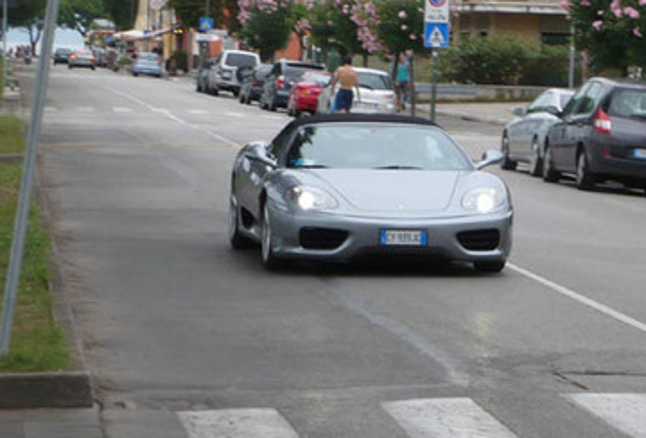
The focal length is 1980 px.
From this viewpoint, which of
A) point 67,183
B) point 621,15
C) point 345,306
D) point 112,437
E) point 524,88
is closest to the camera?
point 112,437

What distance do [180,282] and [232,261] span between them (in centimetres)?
164

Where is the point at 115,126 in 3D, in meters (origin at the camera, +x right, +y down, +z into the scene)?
(-4.69, -2.09, 44.91)

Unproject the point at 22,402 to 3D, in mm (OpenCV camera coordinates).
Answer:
(-1388, 849, 9219)

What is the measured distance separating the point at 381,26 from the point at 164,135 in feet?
101

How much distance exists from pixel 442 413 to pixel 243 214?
8.13m

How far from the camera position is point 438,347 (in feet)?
38.1

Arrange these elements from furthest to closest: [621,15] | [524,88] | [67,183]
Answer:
[524,88], [621,15], [67,183]

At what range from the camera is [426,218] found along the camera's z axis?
15.1m

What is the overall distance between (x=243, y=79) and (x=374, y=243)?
5883 centimetres

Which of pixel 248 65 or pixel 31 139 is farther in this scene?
pixel 248 65

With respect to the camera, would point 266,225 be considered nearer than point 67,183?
Yes

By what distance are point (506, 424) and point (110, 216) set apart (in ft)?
40.5

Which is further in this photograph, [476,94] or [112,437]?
[476,94]

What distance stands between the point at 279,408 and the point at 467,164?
284 inches

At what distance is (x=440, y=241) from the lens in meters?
15.1

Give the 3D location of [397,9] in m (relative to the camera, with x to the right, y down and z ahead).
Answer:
(2.63, -7.40, 69.79)

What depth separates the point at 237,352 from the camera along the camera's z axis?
1135cm

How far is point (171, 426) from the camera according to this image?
9.03 meters

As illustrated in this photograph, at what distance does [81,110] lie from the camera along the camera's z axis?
55.2m

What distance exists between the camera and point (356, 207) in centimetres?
1518

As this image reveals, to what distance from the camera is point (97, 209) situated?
21.9 m

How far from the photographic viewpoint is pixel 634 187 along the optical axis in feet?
103
